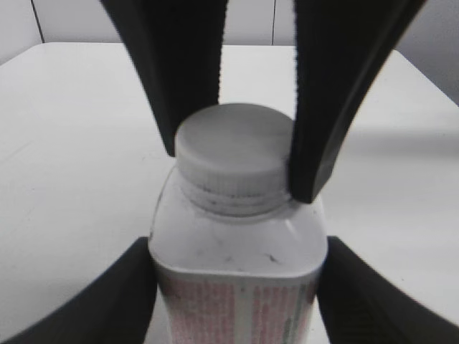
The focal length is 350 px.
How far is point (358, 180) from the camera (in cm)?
28.6
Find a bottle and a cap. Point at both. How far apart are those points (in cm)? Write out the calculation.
Bottle: at (238, 250), depth ≈ 9.6 cm
Cap: at (233, 146), depth ≈ 9.3 cm
Gap in the image plane ≈ 2.8 cm
Depth gap = 9.6 − 9.3 = 0.3 cm
Total distance = √(gap in the image plane² + depth gap²) = √(2.8² + 0.3²) = 2.8 cm
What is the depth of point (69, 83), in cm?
46.0
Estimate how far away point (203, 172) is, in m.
0.090
